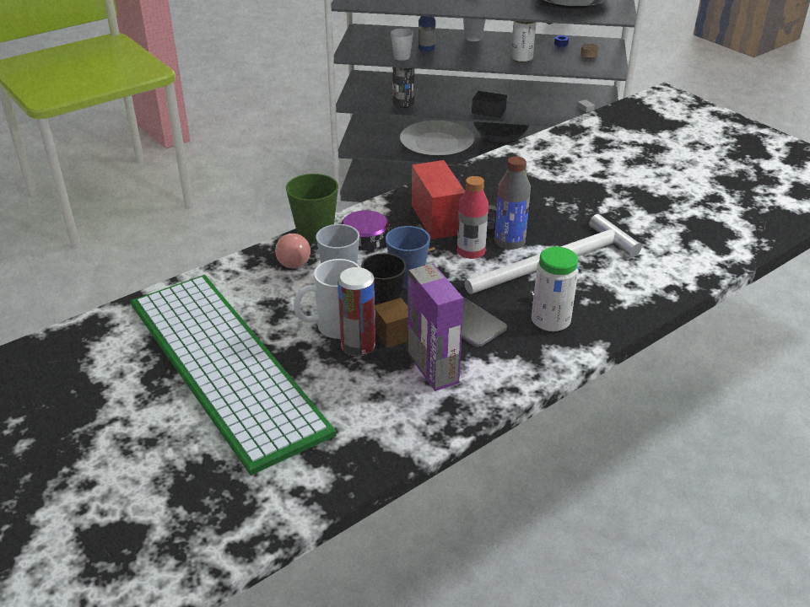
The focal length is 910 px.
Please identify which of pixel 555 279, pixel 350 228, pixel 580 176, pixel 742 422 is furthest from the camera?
pixel 742 422

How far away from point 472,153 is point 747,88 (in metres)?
1.462

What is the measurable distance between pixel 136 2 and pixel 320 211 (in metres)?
1.781

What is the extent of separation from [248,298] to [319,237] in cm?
15.7

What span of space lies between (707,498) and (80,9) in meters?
2.286

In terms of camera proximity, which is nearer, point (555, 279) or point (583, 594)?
point (555, 279)

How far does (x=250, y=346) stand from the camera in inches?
54.23

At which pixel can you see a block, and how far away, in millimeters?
(436, 198), 1586 millimeters

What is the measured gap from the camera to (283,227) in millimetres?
2875

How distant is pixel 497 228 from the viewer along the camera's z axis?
1.606m

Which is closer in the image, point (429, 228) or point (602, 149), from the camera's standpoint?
point (429, 228)

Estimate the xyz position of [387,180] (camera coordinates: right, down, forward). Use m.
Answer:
(-0.059, -0.415, 3.091)

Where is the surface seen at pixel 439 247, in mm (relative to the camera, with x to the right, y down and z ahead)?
(61, -99, 1617)

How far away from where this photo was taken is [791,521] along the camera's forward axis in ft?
6.449

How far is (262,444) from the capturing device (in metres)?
1.220

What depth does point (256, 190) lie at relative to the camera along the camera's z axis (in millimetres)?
3053

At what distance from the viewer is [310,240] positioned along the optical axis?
1620mm

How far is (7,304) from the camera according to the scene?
8.391ft
